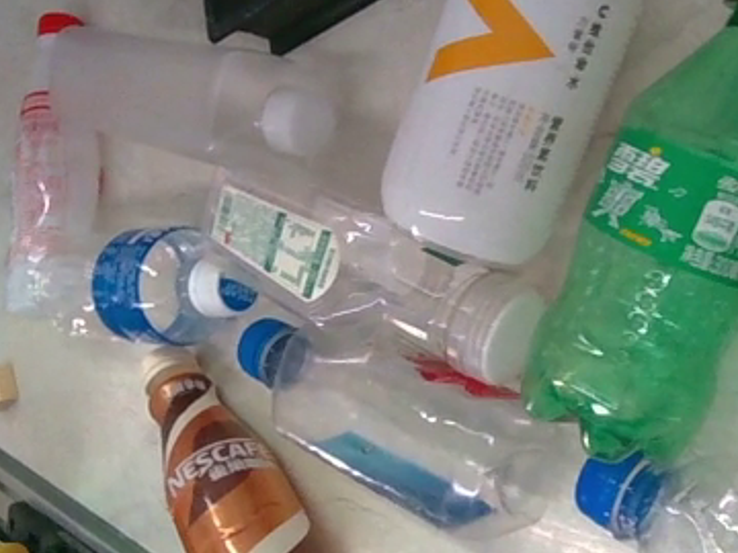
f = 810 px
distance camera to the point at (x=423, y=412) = 30.3 centimetres
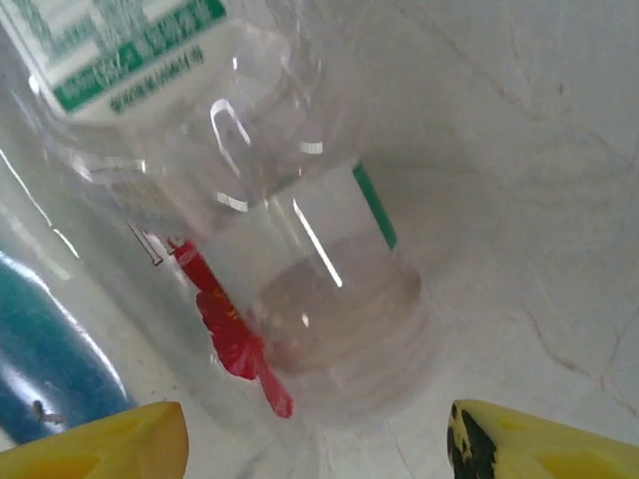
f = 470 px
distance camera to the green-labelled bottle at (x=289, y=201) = 8.5 centimetres
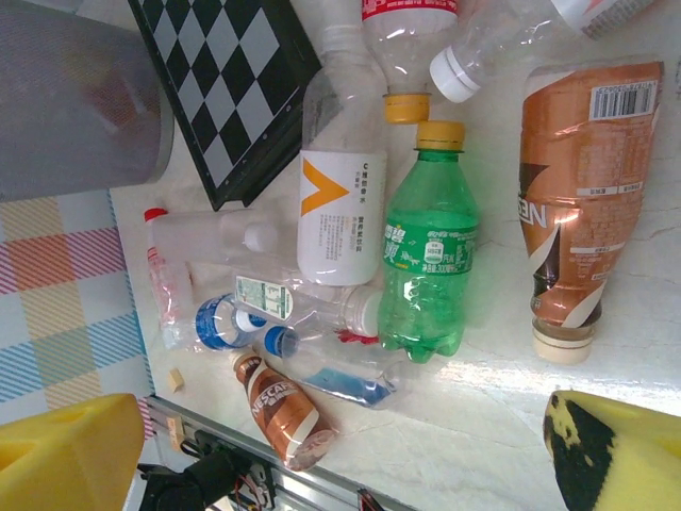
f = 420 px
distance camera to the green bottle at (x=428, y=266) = 26.3 centimetres
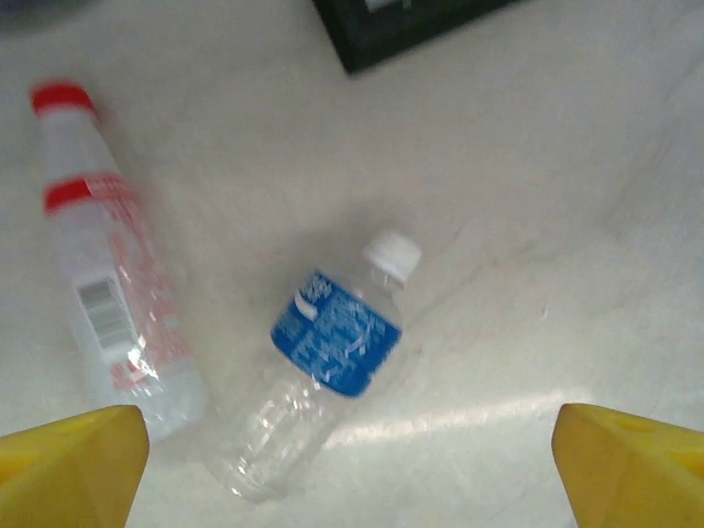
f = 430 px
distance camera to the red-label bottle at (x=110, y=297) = 21.9 centimetres
